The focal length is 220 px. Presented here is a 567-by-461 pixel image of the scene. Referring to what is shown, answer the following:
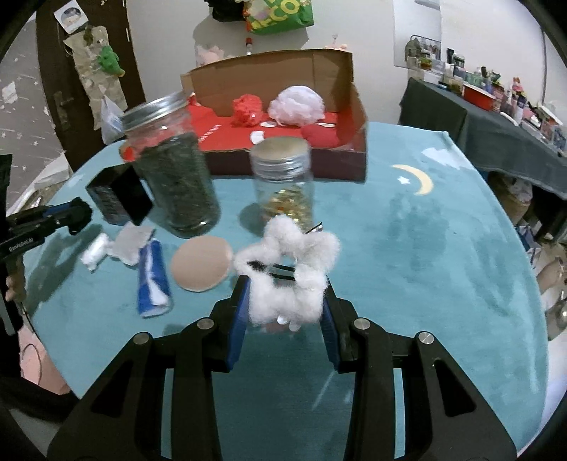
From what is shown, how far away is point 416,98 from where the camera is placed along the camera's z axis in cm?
79.6

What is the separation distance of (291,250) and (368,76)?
1279 mm

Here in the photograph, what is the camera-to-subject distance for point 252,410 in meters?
0.092

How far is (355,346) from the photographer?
0.068 meters

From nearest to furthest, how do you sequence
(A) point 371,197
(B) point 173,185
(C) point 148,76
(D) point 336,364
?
(D) point 336,364
(B) point 173,185
(A) point 371,197
(C) point 148,76

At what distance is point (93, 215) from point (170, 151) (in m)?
0.244

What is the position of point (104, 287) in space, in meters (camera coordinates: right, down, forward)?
(-0.176, 0.061, 0.158)

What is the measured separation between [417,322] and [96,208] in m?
0.430

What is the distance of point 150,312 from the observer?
13.2 cm

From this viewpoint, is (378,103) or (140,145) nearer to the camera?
(140,145)

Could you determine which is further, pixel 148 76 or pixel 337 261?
pixel 148 76

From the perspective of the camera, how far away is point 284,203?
15.0 centimetres

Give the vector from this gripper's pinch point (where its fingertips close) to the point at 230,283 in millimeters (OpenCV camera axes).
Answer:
(-40, 6, 28)

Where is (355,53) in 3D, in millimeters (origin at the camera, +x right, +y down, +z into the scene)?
(401, -937, 859)

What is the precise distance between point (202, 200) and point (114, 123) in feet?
4.479

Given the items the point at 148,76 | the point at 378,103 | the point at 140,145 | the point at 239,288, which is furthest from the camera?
the point at 148,76

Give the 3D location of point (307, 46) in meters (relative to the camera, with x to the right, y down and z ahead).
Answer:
(0.140, -0.988, 0.895)

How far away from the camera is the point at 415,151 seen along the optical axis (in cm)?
28.0

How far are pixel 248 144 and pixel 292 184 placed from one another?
0.690ft

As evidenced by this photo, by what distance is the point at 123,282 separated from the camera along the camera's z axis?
16.2 centimetres

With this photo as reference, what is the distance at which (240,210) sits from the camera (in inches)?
8.47

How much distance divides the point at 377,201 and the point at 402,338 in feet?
0.533

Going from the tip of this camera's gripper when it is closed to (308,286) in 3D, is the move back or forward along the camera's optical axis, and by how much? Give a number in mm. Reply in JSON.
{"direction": "back", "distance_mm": 30}

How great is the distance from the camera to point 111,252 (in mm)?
176

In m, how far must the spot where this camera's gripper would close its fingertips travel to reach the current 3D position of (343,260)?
0.058

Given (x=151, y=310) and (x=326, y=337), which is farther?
(x=151, y=310)

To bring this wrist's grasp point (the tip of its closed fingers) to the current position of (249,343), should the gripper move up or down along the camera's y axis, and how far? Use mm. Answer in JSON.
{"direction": "down", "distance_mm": 37}
